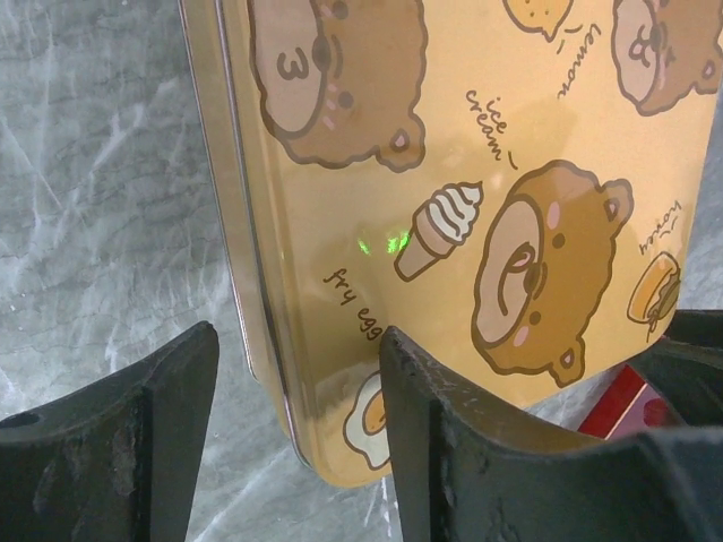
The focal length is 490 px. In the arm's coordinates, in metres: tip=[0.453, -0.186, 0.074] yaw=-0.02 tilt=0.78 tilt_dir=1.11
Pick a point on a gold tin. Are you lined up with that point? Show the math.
Gold tin: pixel (459, 142)
Going straight down, the gripper lands at: (296, 331)
Offset right in the image ≈ 0.047 m
Offset up in the image ≈ 0.057 m
Image right, in the arm's axes = (cos(yaw), sin(yaw)) = (cos(-0.02), sin(-0.02)) = (1.000, -0.020)
Image up, in the arm's axes = (-sin(yaw), cos(yaw)) = (0.020, 1.000)
Move = offset right * image right + offset up * image up = 0.047 * (1.000, -0.020) + 0.057 * (0.020, 1.000) = (0.048, 0.056) m
Goal = tip + move = (0.453, -0.186) + (0.048, 0.056) = (0.501, -0.130) m
Length of the move = sqrt(0.048^2 + 0.056^2) = 0.074 m
Lined up (within 0.02 m)? 0.074 >= 0.02, so no
